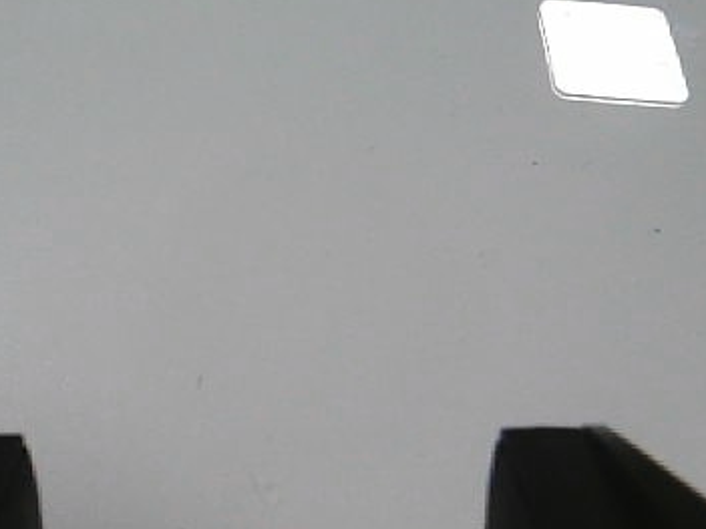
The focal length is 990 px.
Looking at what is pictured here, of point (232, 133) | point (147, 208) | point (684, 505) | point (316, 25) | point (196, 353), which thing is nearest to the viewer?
point (684, 505)

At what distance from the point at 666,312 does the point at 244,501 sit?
256 millimetres

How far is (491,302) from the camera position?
21.42 inches

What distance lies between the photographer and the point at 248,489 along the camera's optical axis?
457mm

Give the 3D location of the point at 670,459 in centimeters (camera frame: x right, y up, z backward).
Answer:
(15.3, -9.4, -50.9)

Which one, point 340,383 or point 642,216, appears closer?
point 340,383

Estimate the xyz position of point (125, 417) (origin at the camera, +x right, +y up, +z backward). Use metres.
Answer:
(-0.108, -0.073, -0.465)

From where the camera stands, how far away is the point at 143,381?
47.7 cm

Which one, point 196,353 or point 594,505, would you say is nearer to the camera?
point 594,505

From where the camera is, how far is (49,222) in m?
0.521

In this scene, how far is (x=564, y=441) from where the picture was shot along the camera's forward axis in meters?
0.111

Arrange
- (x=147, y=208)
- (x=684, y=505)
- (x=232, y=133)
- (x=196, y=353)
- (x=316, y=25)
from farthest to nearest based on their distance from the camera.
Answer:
(x=316, y=25) > (x=232, y=133) > (x=147, y=208) > (x=196, y=353) > (x=684, y=505)

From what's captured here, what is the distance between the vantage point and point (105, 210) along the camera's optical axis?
53.2 cm

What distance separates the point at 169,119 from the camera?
578mm

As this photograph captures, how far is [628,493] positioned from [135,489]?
37.6 centimetres

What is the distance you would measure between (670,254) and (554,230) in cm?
6.6

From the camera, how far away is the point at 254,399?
1.585 ft

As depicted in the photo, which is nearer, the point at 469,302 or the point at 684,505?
the point at 684,505

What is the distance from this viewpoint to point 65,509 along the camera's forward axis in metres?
0.435

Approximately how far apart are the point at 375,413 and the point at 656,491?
395mm

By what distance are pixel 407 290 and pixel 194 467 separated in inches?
6.03

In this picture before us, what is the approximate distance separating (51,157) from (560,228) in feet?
0.960

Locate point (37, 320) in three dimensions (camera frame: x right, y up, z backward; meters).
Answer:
(-0.159, -0.029, -0.486)
